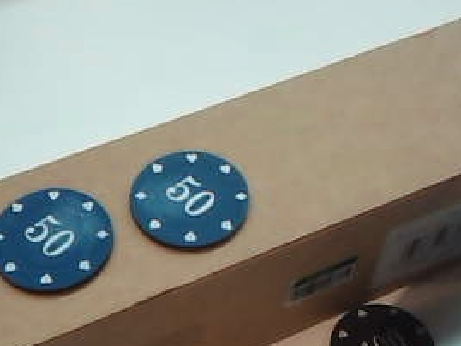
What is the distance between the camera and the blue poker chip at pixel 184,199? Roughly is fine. 25 centimetres
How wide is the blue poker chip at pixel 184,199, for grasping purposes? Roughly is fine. 4 centimetres
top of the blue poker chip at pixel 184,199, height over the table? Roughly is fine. 7 centimetres
